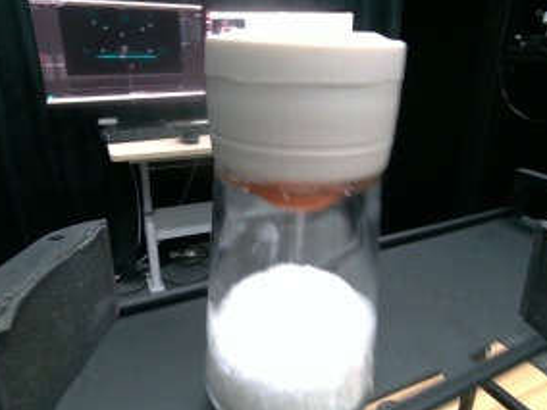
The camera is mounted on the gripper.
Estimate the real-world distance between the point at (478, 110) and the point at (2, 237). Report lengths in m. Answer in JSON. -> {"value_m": 2.09}
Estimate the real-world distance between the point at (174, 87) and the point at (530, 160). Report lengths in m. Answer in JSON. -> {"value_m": 1.48}
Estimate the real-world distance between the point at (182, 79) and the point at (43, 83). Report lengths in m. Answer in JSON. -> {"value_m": 0.58}
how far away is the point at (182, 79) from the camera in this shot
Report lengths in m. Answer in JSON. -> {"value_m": 1.96}
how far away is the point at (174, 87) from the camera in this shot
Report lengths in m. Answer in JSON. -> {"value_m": 1.95}
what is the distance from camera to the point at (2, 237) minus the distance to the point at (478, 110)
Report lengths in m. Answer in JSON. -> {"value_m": 0.66}
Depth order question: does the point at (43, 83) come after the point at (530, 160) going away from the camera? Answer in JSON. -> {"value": true}
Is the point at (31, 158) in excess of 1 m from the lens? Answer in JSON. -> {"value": true}
